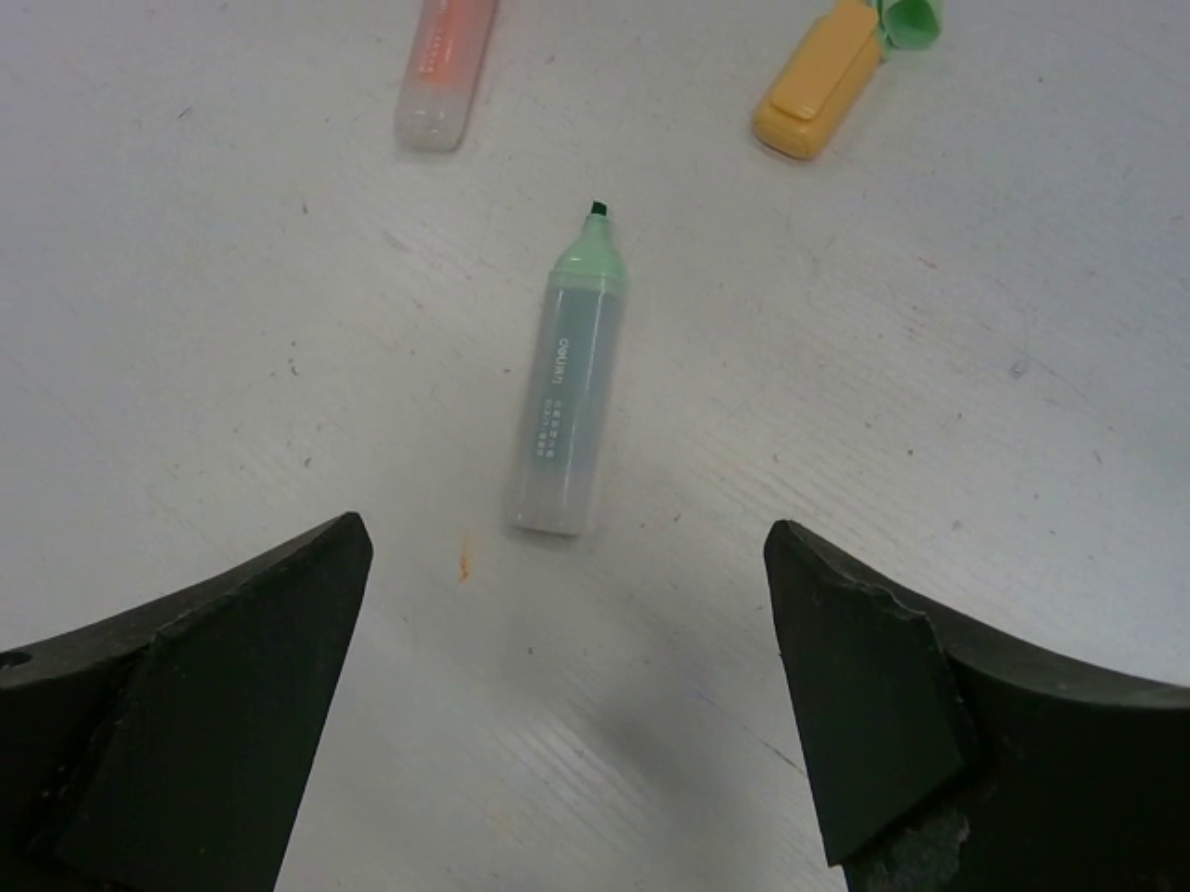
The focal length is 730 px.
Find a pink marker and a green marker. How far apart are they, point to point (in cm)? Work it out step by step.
Pink marker: at (443, 56), depth ≈ 23.9 cm
Green marker: at (568, 400), depth ≈ 21.3 cm
Offset in the image plane ≈ 12.4 cm
Depth offset = 23.9 - 21.3 = 2.6 cm
Total distance = sqrt(offset in the image plane^2 + depth offset^2) = sqrt(12.4^2 + 2.6^2) = 12.7 cm
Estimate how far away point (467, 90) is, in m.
0.243
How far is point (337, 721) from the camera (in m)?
0.221
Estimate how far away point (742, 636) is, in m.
0.207
